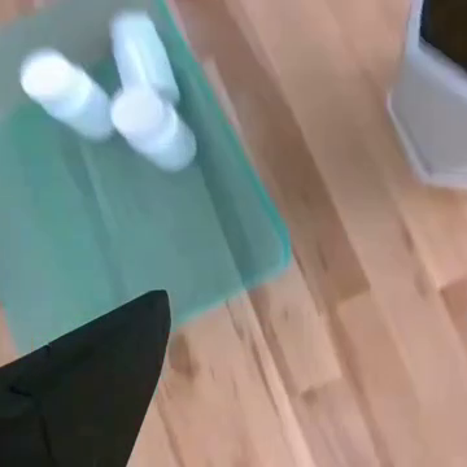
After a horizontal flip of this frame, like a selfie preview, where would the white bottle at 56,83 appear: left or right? Right
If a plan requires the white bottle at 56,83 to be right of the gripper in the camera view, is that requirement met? No
